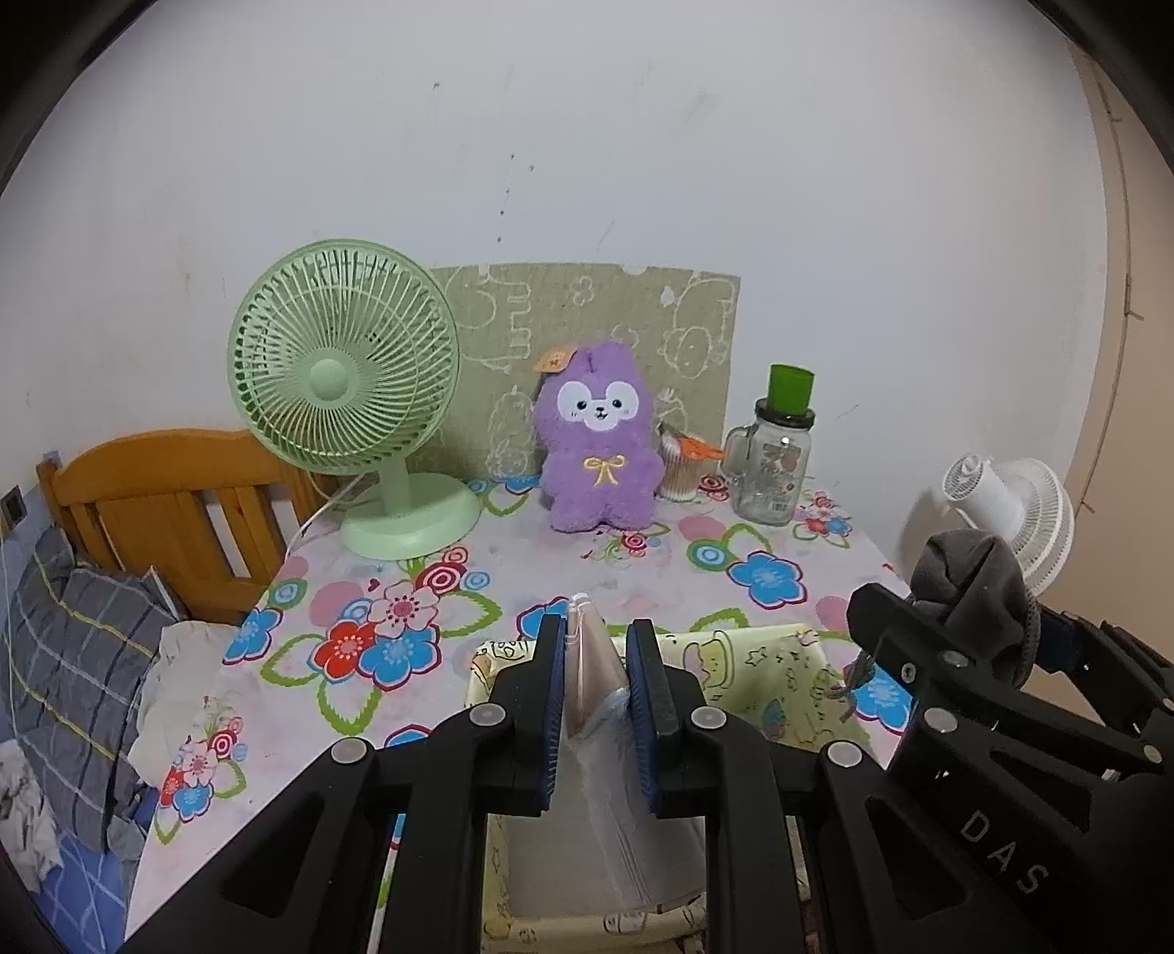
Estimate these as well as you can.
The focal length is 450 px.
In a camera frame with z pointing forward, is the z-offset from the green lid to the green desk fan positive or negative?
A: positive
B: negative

B

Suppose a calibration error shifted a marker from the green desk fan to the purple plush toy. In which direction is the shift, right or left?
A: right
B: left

A

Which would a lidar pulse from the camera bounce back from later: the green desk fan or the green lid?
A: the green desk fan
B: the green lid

B

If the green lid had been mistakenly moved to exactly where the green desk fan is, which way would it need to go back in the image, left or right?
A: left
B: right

B

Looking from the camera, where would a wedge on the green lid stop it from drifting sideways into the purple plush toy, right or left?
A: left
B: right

A

